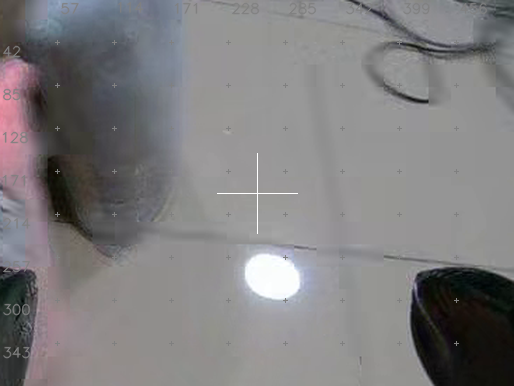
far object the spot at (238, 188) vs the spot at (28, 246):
The spot at (238, 188).
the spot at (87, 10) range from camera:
0.46 m.
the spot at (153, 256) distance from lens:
0.77 m.
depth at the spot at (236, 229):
0.84 m.
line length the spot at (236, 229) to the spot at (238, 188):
0.07 m.
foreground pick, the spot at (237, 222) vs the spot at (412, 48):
The spot at (237, 222).
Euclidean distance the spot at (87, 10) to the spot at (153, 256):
0.39 m.
